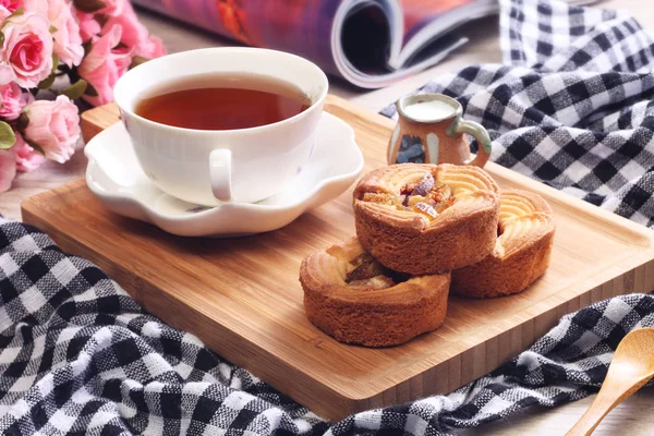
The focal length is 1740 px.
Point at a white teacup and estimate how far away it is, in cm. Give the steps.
Pixel: (229, 148)
Opposite edges: (129, 133), (316, 126)
Apparent size = √((316 − 129)² + (133 − 126)²) = 187 px
Real size ≈ 9.6 cm
Distance from the camera = focal length × real size ÷ apparent size = 1740 × 9.6 ÷ 187 = 89.3 cm
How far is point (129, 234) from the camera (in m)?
0.92
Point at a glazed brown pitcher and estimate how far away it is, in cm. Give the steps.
Pixel: (435, 133)
Opposite edges: (396, 125), (489, 144)
Apparent size = √((489 − 396)² + (144 − 125)²) = 95 px
Real size ≈ 5.1 cm
Distance from the camera = focal length × real size ÷ apparent size = 1740 × 5.1 ÷ 95 = 93.4 cm
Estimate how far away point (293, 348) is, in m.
0.82
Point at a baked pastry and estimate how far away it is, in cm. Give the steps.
Pixel: (370, 298)
Opposite edges: (300, 280), (444, 316)
Apparent size = √((444 − 300)² + (316 − 280)²) = 148 px
Real size ≈ 7.0 cm
Distance from the camera = focal length × real size ÷ apparent size = 1740 × 7.0 ÷ 148 = 82.3 cm
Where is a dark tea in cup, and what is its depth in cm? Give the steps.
Pixel: (222, 101)
Opposite edges: (135, 108), (307, 97)
Apparent size = √((307 − 135)² + (108 − 97)²) = 172 px
Real size ≈ 9.1 cm
Distance from the camera = focal length × real size ÷ apparent size = 1740 × 9.1 ÷ 172 = 92.1 cm
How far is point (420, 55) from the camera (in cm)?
115.8
